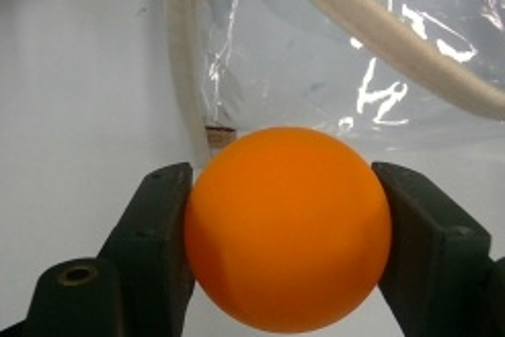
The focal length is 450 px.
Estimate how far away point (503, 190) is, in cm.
28.2
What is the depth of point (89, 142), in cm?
32.0
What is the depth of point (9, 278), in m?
0.318
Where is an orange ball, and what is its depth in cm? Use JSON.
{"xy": [288, 227], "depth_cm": 8.6}
